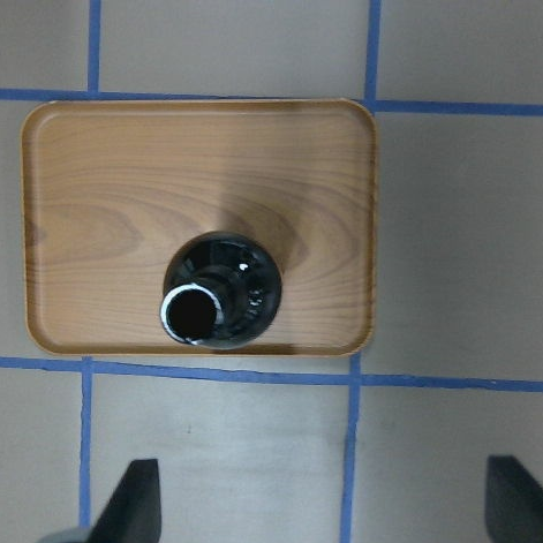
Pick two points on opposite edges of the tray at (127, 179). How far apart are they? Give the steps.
Actual size ~ 31.1 cm
Opposite edges: (24, 227), (374, 227)
Size in the image = 374 - 24 = 350 px
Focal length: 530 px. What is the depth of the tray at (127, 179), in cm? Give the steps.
Distance from the camera = focal length * actual size / size in the image = 530 * 31.1 / 350 = 47.1 cm
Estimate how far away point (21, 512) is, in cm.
50.2
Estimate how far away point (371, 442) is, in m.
0.486
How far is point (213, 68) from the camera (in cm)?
46.5
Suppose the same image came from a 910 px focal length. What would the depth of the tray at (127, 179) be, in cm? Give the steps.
Distance from the camera = focal length * actual size / size in the image = 910 * 31.1 / 350 = 80.9 cm
